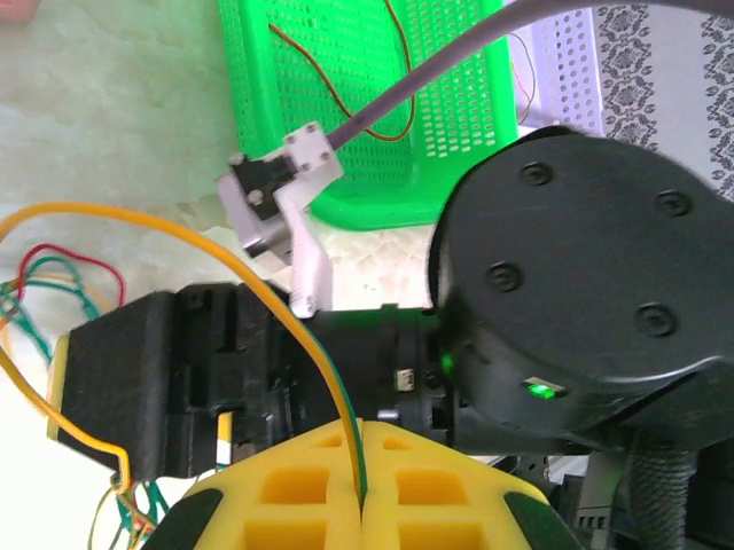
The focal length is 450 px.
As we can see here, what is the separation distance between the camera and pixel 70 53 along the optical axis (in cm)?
26.3

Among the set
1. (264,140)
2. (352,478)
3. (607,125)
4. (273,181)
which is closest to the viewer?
(352,478)

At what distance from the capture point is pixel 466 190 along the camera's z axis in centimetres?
9.8

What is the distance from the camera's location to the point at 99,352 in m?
0.15

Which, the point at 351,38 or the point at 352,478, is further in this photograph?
the point at 351,38

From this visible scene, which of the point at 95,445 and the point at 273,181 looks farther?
the point at 273,181

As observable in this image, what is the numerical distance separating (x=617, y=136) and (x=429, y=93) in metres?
0.45

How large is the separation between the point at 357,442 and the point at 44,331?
248 mm

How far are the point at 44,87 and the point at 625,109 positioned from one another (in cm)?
77.1

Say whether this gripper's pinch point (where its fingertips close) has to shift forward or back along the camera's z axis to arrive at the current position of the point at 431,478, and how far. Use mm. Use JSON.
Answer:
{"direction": "back", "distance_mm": 22}

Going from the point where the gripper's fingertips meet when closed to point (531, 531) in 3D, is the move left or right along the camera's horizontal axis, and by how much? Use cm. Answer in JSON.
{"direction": "right", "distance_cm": 2.1}

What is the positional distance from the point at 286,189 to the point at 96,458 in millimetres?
113

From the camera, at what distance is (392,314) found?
0.519 ft

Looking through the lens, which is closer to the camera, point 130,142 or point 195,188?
point 130,142

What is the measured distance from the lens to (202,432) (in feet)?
0.48

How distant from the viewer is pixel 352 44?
407 millimetres

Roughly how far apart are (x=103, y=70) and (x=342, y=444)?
0.962 feet

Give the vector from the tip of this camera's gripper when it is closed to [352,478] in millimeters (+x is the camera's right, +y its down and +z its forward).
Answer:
(-2, -4, -26)

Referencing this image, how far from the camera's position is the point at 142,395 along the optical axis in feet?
0.46

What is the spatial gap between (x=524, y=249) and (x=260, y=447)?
0.10m

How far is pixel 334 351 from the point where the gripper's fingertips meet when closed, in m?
0.06

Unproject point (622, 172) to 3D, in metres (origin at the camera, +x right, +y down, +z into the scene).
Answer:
(0.055, -0.022, 0.094)

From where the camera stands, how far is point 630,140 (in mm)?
706

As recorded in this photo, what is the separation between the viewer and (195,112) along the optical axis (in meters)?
0.31

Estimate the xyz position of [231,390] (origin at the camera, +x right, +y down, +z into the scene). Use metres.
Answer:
(-0.040, 0.035, 0.142)

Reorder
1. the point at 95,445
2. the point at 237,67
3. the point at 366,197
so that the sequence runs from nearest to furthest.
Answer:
1. the point at 95,445
2. the point at 237,67
3. the point at 366,197

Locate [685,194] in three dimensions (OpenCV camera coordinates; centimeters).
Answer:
(6.6, -1.7, 9.0)
